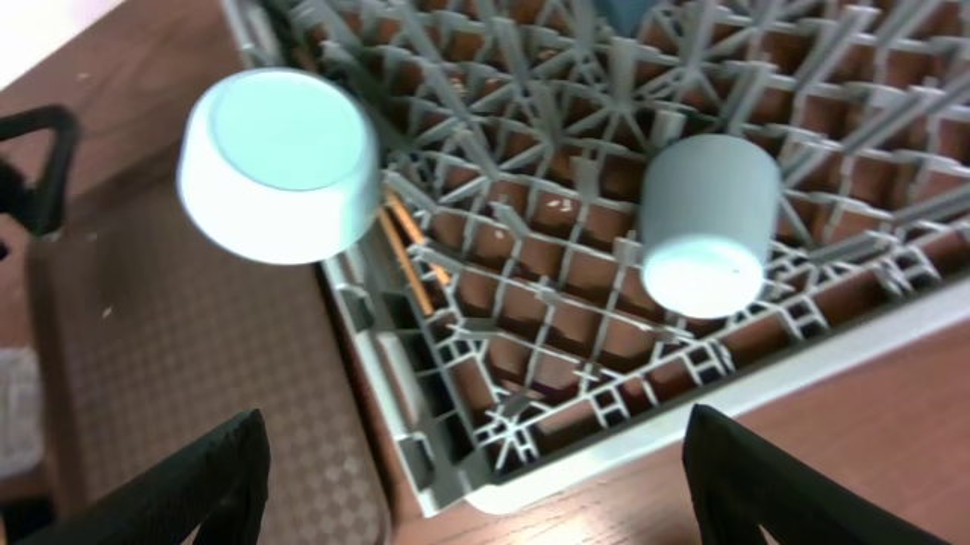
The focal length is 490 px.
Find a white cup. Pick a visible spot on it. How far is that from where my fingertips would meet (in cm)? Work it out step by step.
Where the fingertips would meet: at (479, 450), depth ≈ 9.5 cm
White cup: at (281, 149), depth ≈ 26.2 cm
Forward = object depth − fingertip depth = 26.2 − 9.5 = 16.7 cm
Right of the fingertips ≈ -10.6 cm
Down from the fingertips ≈ -10.0 cm
Straight-line distance = √(forward² + right² + down²) = √(16.7² + (-10.6)² + (-10.0)²) = 22.2 cm
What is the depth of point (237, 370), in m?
0.42
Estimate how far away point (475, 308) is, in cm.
37.2
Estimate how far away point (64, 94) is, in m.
0.52
